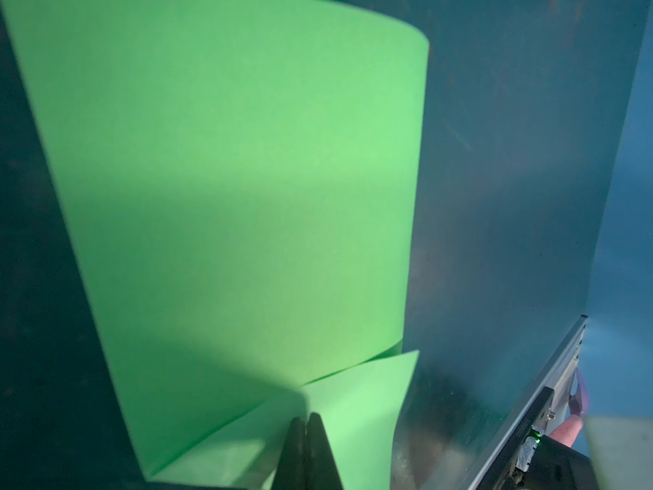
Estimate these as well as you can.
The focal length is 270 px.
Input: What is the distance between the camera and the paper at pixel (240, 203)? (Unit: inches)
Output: Depth: 2.6 in.
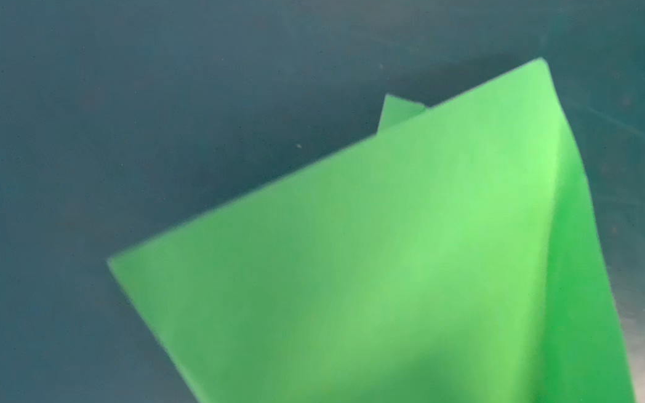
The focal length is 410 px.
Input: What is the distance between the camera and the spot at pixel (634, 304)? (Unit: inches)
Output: Depth: 3.5 in.
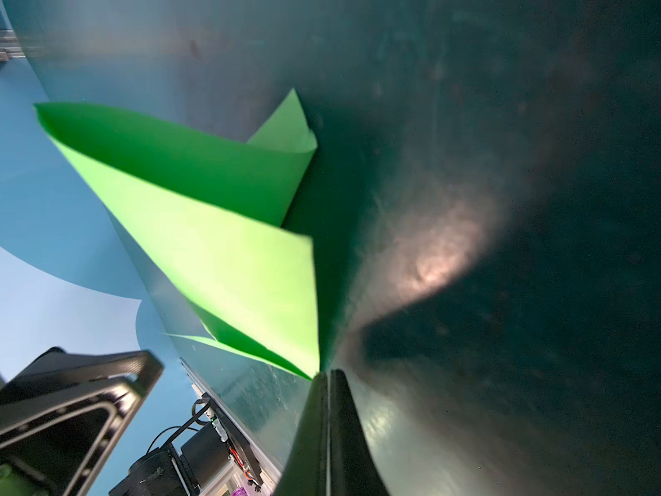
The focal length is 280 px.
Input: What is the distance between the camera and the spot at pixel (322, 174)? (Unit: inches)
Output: Depth: 2.8 in.
